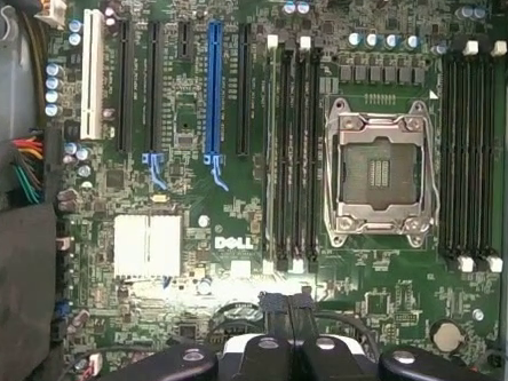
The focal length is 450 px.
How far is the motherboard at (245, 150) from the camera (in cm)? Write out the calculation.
Physical size ~ 30.7 cm
Endpoints: (65, 146), (503, 157)
Apparent size = sqrt((503 - 65)**2 + (157 - 146)**2) = 438 px
Depth = focal length * physical size / apparent size = 450 * 30.7 / 438 = 31.5 cm
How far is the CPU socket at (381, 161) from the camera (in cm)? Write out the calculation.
Physical size ~ 8.3 cm
Endpoints: (381, 114), (381, 233)
Apparent size = 233 - 114 = 119 px
Depth = focal length * physical size / apparent size = 450 * 8.3 / 119 = 31.4 cm
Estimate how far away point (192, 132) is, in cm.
31.4
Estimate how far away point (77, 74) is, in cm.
31.1
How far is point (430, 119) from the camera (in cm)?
32.0
